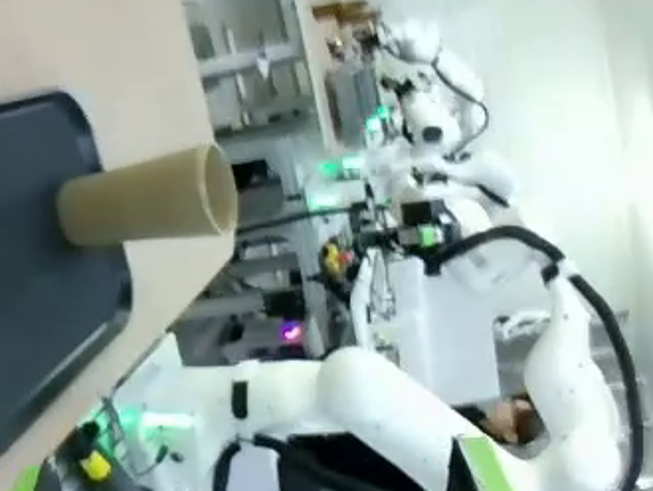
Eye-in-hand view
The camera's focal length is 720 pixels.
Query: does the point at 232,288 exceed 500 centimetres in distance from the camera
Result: No
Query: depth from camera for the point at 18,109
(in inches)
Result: 24.1 inches, roughly.
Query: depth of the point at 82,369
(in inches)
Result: Depth: 25.3 inches.
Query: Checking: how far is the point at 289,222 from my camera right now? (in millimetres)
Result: Looks like 2523 millimetres.
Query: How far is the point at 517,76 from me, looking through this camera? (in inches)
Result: Roughly 193.3 inches from the viewpoint.
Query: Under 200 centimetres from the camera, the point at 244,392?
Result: Yes
